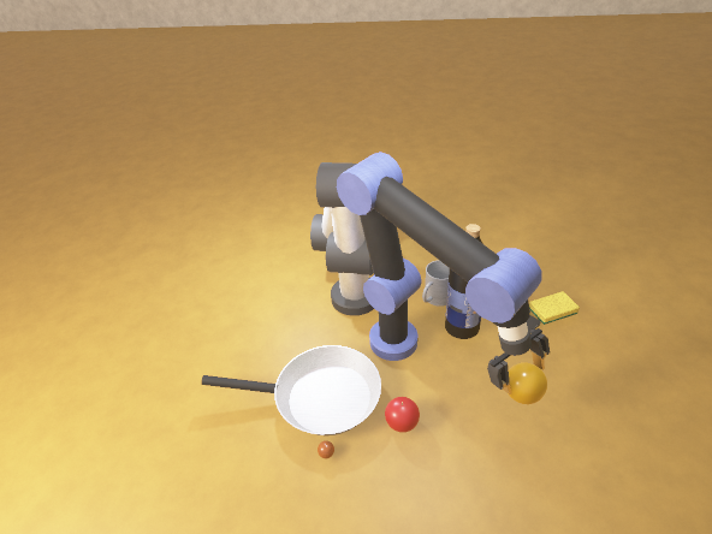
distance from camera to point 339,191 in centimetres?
96.2
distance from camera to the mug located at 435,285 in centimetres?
126.7
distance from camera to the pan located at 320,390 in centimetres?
111.8
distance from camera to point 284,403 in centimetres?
107.6
